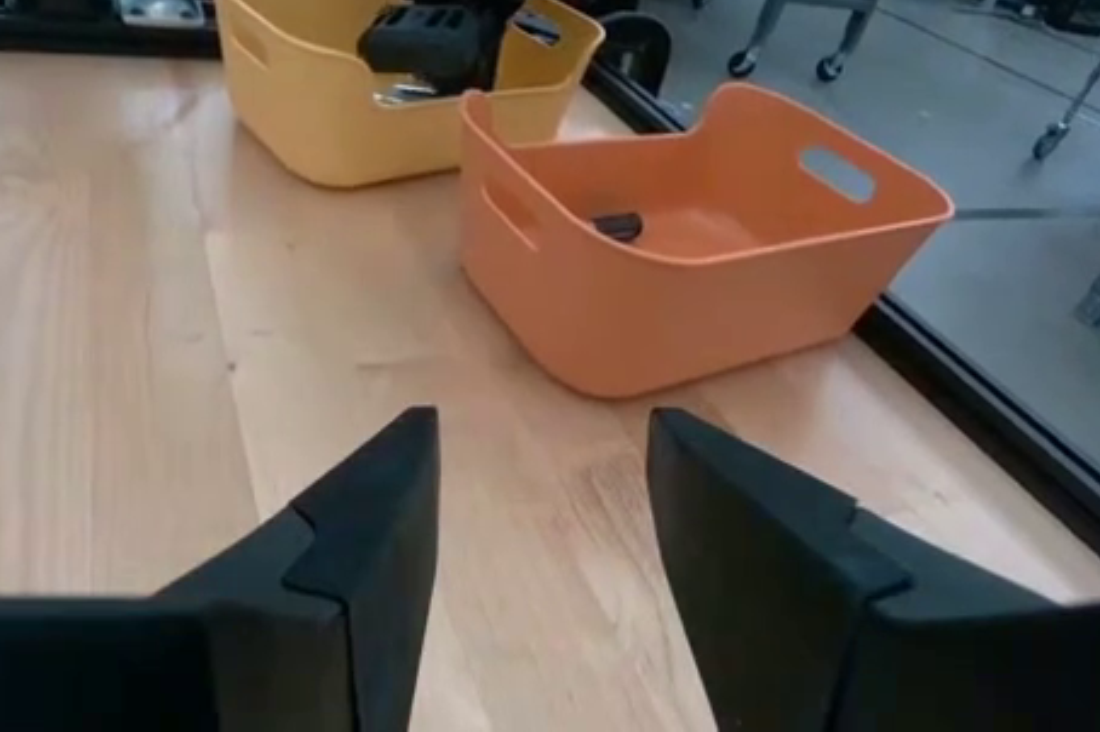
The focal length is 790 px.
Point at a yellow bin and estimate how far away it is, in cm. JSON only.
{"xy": [350, 139], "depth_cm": 39.2}
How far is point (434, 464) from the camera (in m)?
0.093
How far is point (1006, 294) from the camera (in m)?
2.372
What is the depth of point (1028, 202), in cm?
301.0
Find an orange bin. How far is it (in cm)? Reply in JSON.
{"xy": [791, 219], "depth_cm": 41.7}
